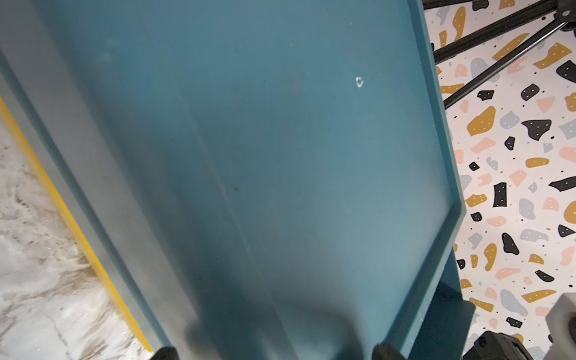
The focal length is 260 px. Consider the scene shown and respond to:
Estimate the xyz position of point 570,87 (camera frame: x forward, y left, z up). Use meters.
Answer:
(0.553, -0.542, 0.163)

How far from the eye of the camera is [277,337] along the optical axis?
62mm

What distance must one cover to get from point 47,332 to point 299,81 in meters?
0.25

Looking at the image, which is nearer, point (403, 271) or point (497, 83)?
point (403, 271)

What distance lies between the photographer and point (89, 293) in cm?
20.5

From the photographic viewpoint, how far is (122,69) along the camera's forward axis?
0.162 feet

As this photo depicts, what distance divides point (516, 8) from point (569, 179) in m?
0.34

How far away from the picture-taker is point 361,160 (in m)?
0.11

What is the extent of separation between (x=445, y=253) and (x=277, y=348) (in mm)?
122

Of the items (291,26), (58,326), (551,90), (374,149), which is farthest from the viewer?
(551,90)

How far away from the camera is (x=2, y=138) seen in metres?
0.19

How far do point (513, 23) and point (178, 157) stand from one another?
52.4 centimetres

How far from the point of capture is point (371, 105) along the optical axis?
0.406ft

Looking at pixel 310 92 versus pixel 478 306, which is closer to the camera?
pixel 310 92

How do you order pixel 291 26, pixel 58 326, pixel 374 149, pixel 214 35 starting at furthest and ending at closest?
pixel 58 326
pixel 374 149
pixel 291 26
pixel 214 35

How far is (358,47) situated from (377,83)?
0.059 feet

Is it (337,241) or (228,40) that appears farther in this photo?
(337,241)

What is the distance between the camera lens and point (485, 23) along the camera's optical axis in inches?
24.37

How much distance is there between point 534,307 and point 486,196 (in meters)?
0.26

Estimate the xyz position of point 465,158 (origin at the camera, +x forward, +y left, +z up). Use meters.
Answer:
(0.668, -0.428, 0.046)

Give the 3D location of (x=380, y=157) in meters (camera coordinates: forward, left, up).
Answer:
(0.124, -0.042, 0.009)

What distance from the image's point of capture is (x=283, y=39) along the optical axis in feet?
0.29

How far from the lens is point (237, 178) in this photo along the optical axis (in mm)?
68
